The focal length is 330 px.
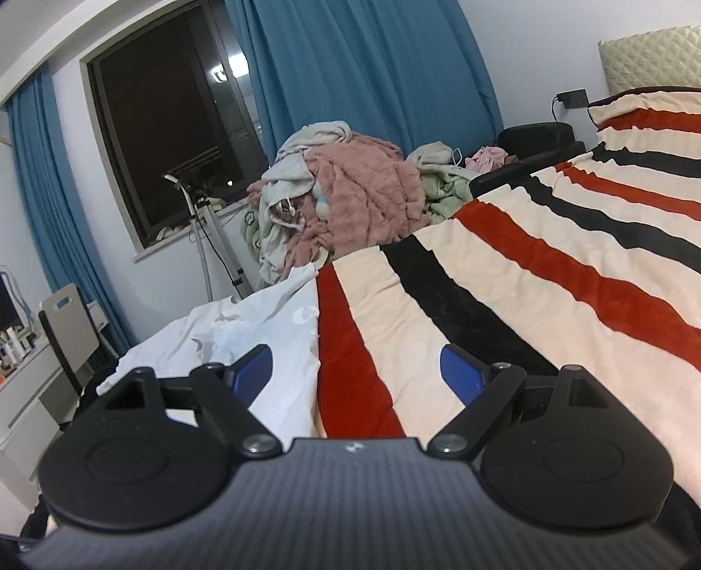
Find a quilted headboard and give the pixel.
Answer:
(653, 53)

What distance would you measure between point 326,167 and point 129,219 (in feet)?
4.424

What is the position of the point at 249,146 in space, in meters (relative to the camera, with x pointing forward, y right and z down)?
(1.759, -0.634, -0.744)

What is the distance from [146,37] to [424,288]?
2291 mm

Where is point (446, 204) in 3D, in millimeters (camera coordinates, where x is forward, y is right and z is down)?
(1311, 375, -284)

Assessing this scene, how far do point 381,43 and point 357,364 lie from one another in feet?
6.013

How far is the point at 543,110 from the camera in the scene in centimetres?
139.3

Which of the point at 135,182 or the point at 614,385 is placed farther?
the point at 135,182

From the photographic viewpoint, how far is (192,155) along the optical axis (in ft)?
5.571

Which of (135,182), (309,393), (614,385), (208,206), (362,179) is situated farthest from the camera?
(135,182)

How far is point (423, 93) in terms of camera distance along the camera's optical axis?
166.2 cm

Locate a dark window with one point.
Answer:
[167,132]

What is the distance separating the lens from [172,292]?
174.6 cm

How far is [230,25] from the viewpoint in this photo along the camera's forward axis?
1.461 metres

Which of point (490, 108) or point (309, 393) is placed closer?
point (309, 393)

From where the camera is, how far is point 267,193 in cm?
130.0

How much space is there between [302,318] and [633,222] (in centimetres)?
67.8

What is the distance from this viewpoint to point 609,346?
0.284 meters

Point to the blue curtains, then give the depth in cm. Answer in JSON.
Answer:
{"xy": [373, 66], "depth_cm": 156.7}

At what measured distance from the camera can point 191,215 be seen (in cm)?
142.4
